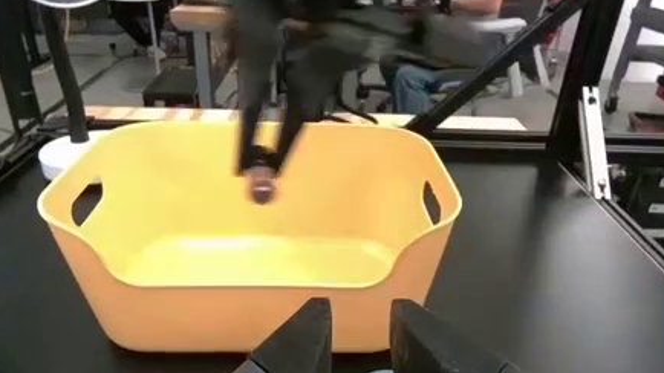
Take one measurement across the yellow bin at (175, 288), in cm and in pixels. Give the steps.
Actual span ~ 26.3 cm
Opposite edges: (54, 236), (449, 236)
Apparent span = 449 - 54 = 395 px
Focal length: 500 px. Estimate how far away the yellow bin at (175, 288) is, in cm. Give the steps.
Depth = focal length * actual span / apparent span = 500 * 26.3 / 395 = 33.3 cm
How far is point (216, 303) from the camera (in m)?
0.343
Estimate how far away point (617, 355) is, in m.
0.385
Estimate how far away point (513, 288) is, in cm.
46.3
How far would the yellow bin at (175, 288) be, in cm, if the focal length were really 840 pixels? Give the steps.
Depth = focal length * actual span / apparent span = 840 * 26.3 / 395 = 55.9 cm
